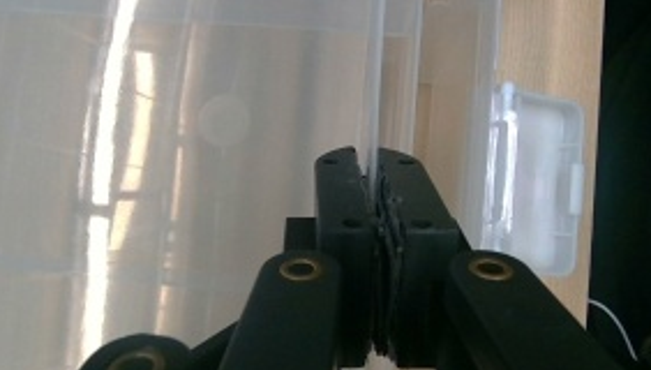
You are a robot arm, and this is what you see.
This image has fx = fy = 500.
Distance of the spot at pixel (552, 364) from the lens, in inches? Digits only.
2.2
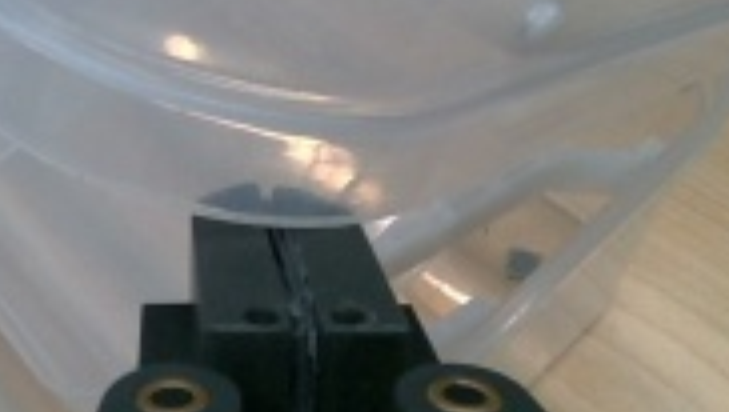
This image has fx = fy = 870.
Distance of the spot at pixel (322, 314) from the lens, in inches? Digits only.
3.2
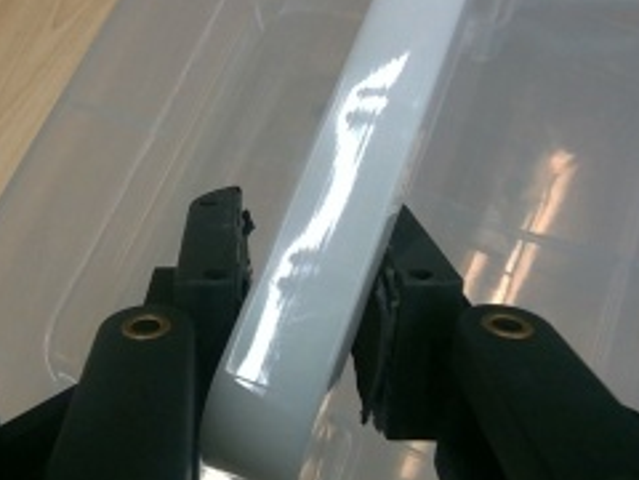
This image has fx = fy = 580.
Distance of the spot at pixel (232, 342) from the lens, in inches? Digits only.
3.3
